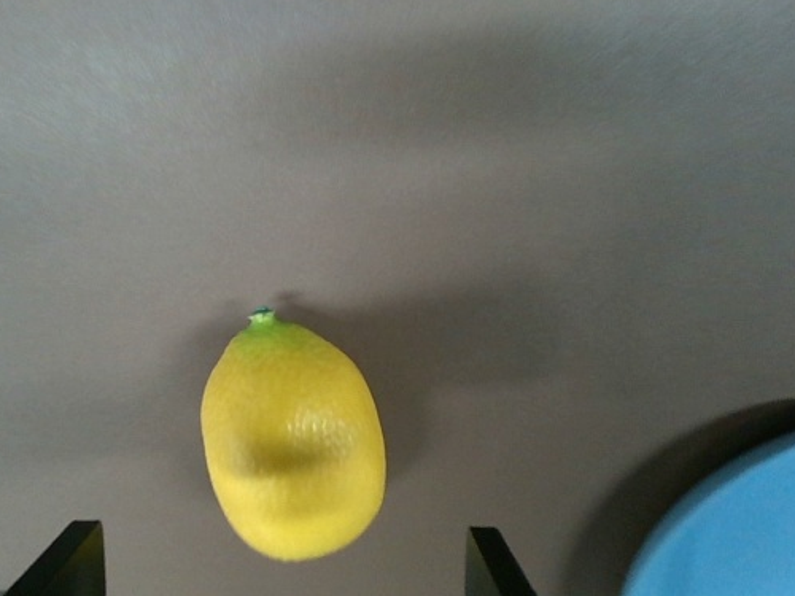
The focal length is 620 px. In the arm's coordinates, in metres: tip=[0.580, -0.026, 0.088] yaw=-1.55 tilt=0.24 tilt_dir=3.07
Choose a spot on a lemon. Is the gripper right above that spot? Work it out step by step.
Lemon: at (293, 436)
Spot straight below the gripper: (293, 489)
Offset right in the picture: about 0.000 m
Offset up in the picture: about 0.017 m
Picture right, in the arm's axes = (cos(yaw), sin(yaw)) = (cos(-1.55), sin(-1.55)) = (0.021, -1.000)
Picture up, in the arm's axes = (-sin(yaw), cos(yaw)) = (1.000, 0.021)
Move = offset right * picture right + offset up * picture up = 0.000 * (0.021, -1.000) + 0.017 * (1.000, 0.021) = (0.017, 0.000) m
New position = tip + move = (0.580, -0.026) + (0.017, 0.000) = (0.597, -0.026) m
Distance to move = sqrt(0.017^2 + 0.000^2) = 0.017 m
Lined up (within 0.02 m)? 0.017 < 0.02, so yes
